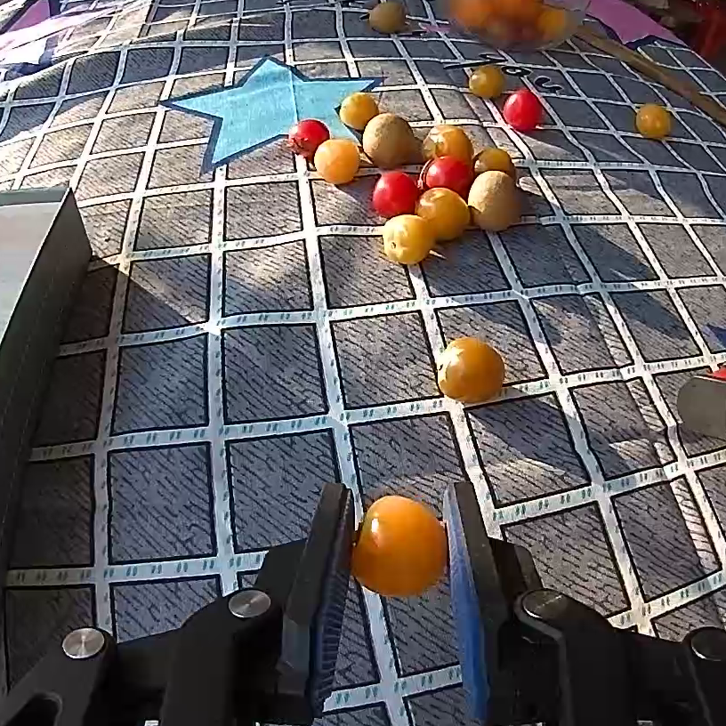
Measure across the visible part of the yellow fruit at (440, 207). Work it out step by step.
Actual size ≈ 2.2 cm
Edges: (426, 191), (461, 232)
Size in the image = sqrt((461 - 426)^2 + (232 - 191)^2) = 54 px
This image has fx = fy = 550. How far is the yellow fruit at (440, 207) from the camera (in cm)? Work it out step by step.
Distance from the camera = focal length * actual size / size in the image = 550 * 2.2 / 54 = 22.4 cm
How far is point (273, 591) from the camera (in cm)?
8.1
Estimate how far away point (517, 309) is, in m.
0.210
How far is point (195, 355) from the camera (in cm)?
18.1
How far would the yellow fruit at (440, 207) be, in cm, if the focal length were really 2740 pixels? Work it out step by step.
Distance from the camera = focal length * actual size / size in the image = 2740 * 2.2 / 54 = 111.6 cm
